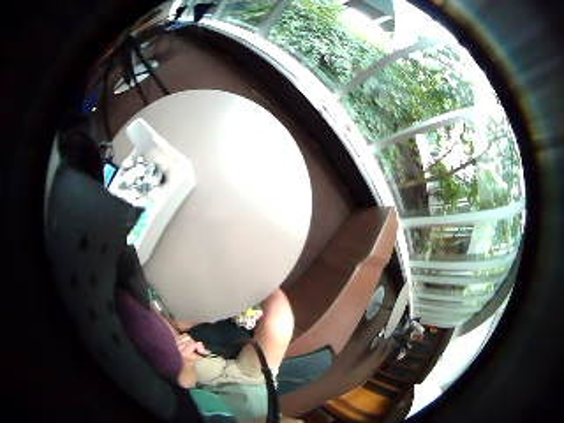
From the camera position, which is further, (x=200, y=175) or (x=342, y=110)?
(x=342, y=110)

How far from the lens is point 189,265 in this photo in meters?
0.336

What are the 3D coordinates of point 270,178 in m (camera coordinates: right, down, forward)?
(-0.060, -0.096, 0.499)

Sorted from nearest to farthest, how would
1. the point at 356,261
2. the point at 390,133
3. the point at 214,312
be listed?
the point at 214,312 < the point at 356,261 < the point at 390,133

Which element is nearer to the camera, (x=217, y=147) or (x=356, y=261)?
(x=217, y=147)

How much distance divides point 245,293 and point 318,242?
840mm

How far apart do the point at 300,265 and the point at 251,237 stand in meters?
0.735

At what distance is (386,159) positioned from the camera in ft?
4.101

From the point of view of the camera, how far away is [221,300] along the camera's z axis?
14.15 inches

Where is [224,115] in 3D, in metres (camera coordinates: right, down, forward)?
(-0.244, -0.353, 0.436)

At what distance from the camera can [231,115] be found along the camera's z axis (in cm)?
44.9

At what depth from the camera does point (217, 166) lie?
414mm

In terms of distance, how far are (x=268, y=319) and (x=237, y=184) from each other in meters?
0.487

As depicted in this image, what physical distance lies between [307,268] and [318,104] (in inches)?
54.16

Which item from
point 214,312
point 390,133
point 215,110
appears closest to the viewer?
point 214,312

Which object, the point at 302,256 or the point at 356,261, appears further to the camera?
the point at 302,256

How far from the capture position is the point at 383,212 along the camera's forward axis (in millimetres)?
1026

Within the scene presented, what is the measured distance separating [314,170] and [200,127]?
102.3 cm

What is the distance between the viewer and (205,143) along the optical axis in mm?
399

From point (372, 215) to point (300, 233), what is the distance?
929 mm

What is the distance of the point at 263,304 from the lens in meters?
0.438

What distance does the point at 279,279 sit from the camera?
46.6 cm

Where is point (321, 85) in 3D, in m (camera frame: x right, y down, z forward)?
(0.374, -1.258, 1.073)
